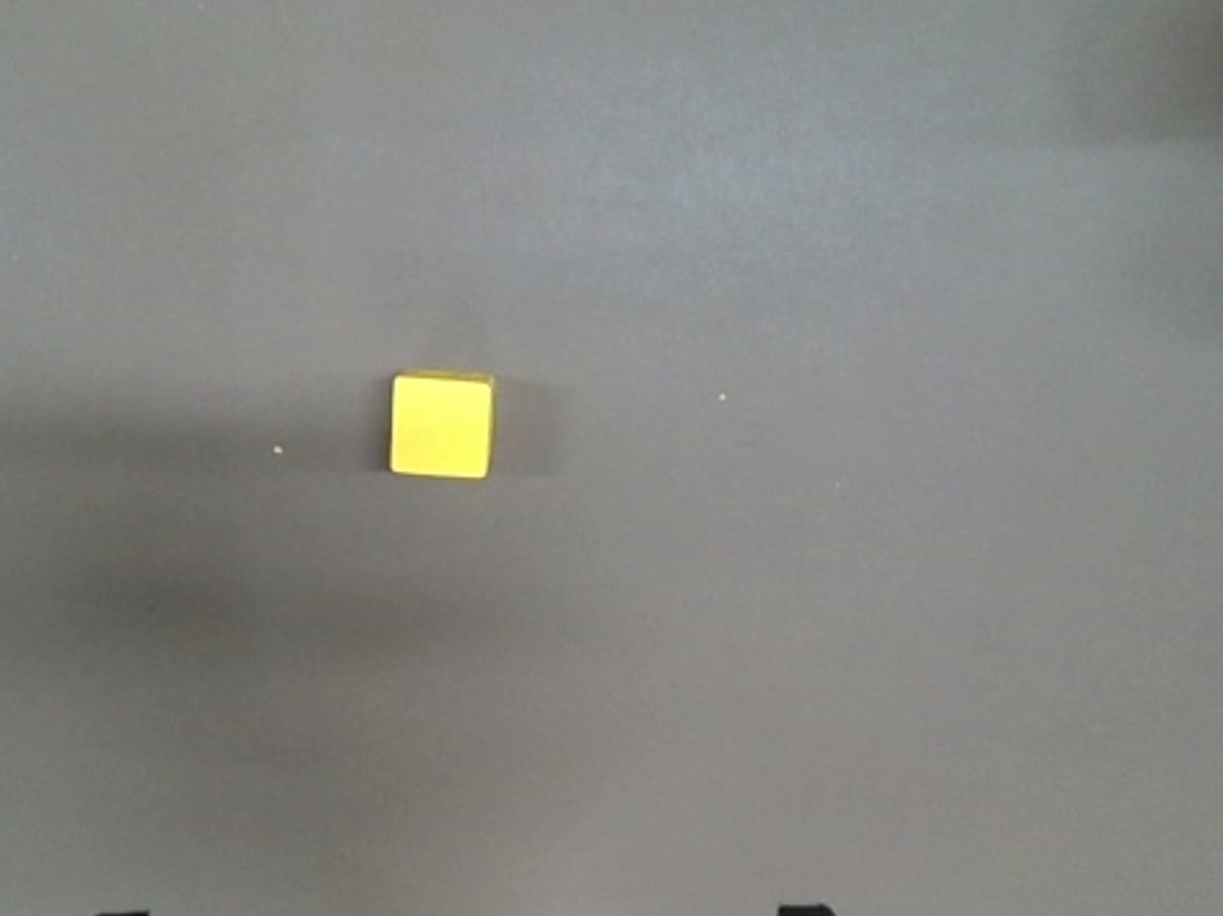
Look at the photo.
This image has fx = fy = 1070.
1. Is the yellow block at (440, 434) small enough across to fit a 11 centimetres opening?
yes
